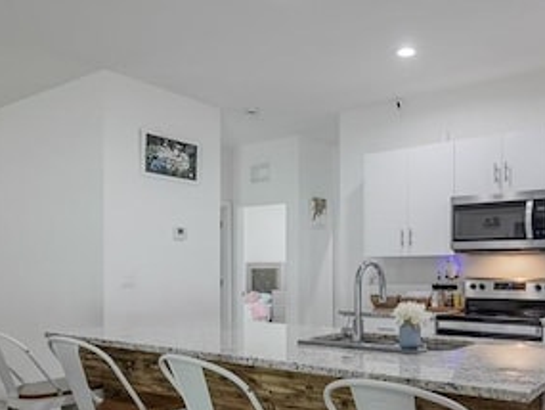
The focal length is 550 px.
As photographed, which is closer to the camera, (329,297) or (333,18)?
(333,18)

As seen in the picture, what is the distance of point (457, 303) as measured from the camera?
4.31 m

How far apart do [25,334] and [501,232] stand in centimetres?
417

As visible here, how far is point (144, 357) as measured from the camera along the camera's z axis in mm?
2821

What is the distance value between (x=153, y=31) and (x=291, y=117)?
219cm

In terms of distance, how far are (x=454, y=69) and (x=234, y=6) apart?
5.81 ft

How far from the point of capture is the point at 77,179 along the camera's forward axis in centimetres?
482

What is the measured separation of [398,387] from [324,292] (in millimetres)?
5280

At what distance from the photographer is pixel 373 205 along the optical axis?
4747mm

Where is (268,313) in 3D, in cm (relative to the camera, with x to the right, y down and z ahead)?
(-2, 144, 724)

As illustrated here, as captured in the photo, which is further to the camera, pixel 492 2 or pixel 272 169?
pixel 272 169

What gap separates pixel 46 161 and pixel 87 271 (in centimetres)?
115

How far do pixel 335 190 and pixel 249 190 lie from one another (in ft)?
3.60

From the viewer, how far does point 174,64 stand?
4444 millimetres

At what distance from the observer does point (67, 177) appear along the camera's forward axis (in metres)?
4.92

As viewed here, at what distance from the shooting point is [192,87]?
4.97 m

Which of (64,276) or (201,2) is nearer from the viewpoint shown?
(201,2)

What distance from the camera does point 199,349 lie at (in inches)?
87.4

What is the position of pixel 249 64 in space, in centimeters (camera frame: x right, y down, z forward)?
(-13, -102, 436)

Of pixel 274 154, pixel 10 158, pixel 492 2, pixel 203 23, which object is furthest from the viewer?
pixel 274 154

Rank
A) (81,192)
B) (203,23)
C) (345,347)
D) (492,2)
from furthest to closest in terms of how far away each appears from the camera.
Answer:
(81,192), (203,23), (492,2), (345,347)

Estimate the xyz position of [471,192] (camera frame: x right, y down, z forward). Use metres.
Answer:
(1.55, -0.09, 4.13)

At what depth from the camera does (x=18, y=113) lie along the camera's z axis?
5.66m
